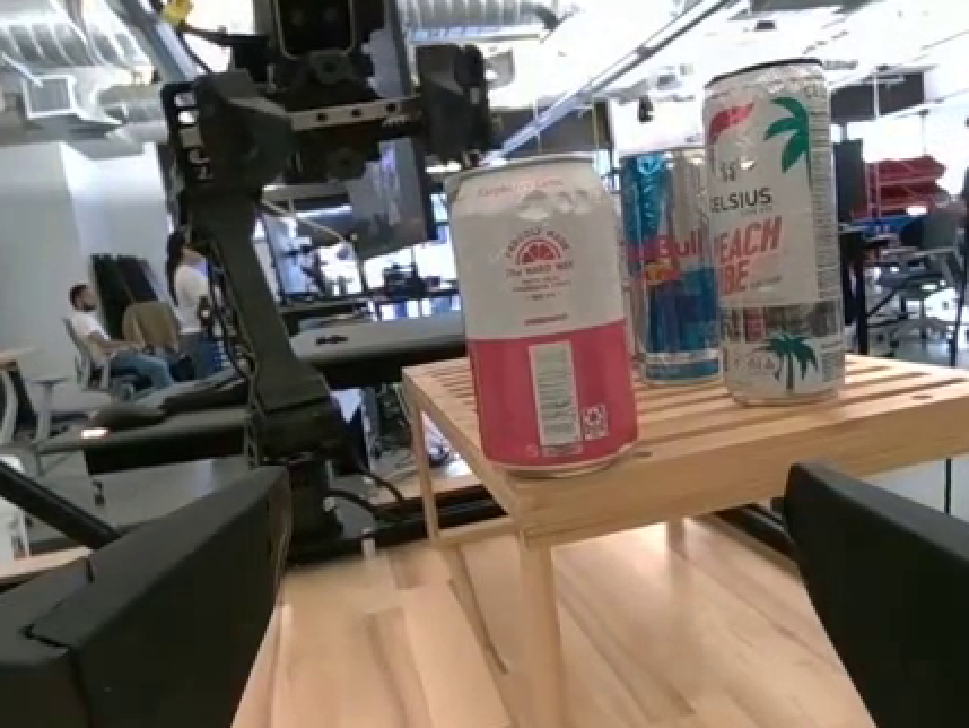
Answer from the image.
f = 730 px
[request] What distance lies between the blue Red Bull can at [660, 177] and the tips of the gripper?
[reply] The gap is 33.8 cm.
